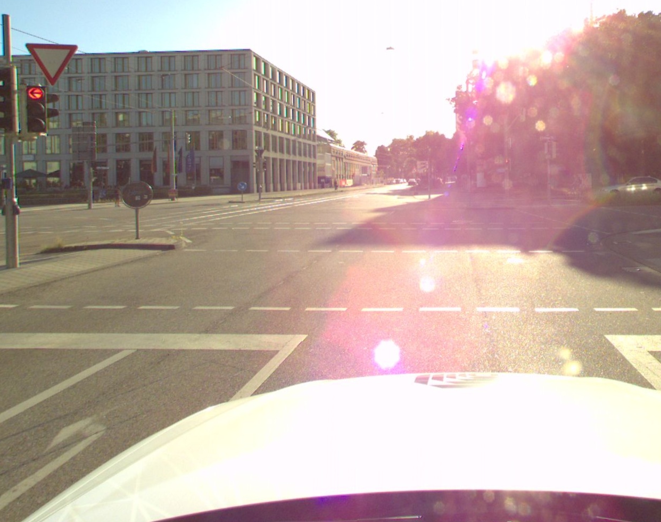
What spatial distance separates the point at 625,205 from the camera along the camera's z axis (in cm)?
2146

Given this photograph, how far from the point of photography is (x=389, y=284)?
7963 millimetres

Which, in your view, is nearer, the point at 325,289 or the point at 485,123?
the point at 325,289

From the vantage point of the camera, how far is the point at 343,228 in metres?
17.1

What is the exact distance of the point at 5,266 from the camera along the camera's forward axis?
10970 millimetres

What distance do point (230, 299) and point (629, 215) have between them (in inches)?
640

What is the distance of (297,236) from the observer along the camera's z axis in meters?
15.0

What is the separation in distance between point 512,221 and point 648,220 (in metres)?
4.66

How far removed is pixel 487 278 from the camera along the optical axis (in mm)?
7952

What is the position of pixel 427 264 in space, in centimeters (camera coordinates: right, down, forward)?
(181, 8, 950)

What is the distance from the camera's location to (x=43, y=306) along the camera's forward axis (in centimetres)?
764

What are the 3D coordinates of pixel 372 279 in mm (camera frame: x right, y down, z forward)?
(714, 289, 8454)

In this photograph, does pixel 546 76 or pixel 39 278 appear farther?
pixel 546 76

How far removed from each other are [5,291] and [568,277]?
824 cm

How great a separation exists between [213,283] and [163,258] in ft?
10.9

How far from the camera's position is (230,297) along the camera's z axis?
7.56 metres

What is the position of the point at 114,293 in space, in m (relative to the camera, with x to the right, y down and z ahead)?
(-2.88, 0.38, 8.29)

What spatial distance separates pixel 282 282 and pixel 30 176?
306ft

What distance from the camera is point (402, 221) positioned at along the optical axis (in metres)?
19.0

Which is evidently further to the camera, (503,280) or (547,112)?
(547,112)

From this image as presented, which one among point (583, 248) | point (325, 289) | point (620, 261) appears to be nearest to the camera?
point (325, 289)

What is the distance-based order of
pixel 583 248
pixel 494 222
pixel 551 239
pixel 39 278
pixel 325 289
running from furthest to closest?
pixel 494 222
pixel 551 239
pixel 583 248
pixel 39 278
pixel 325 289

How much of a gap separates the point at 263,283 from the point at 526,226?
34.2ft
